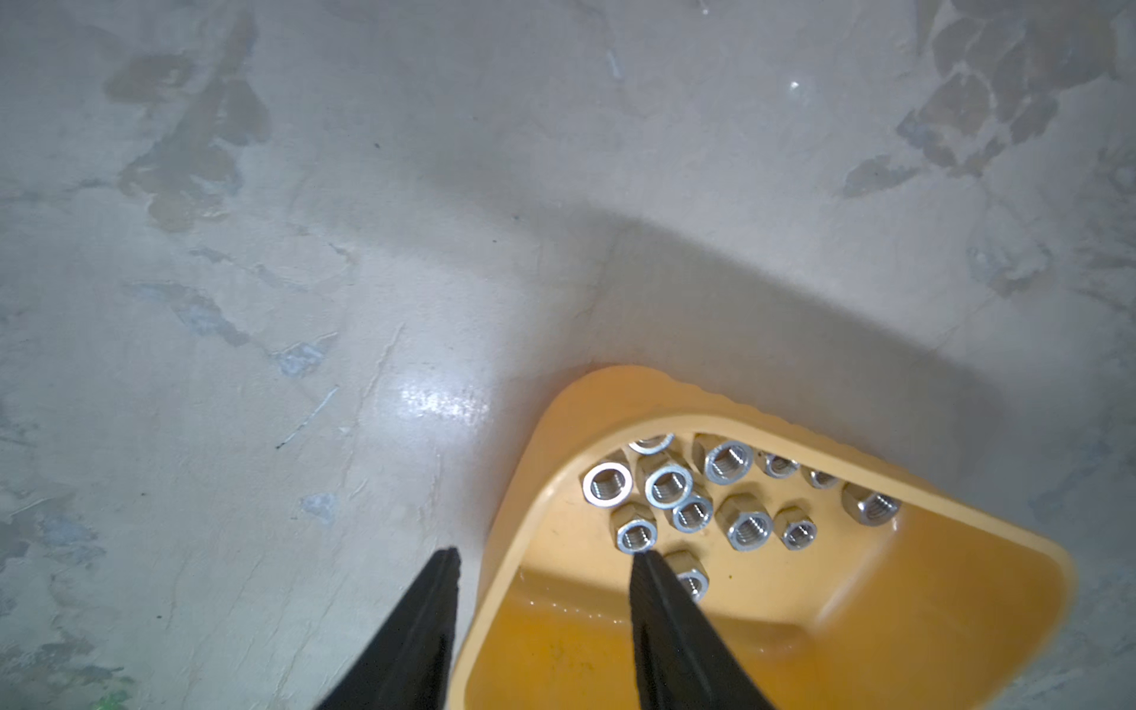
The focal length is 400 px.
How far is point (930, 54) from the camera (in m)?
0.149
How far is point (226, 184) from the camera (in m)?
0.138
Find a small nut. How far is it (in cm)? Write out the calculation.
Position in the image: (743, 519)
Edge pixels: (730, 497), (760, 546)
Size in pixels = sqrt((760 - 730)^2 + (546 - 497)^2) = 57 px
Physical size ≈ 2.8 cm
Depth = focal length * physical size / size in pixels = 400 * 2.8 / 57 = 19.6 cm
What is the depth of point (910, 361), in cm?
19.4
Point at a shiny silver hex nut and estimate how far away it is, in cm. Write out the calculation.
Position in the image: (794, 528)
Edge pixels: (779, 511), (809, 545)
Size in pixels = sqrt((809 - 779)^2 + (545 - 511)^2) = 45 px
Physical size ≈ 2.4 cm
Depth = focal length * physical size / size in pixels = 400 * 2.4 / 45 = 21.3 cm
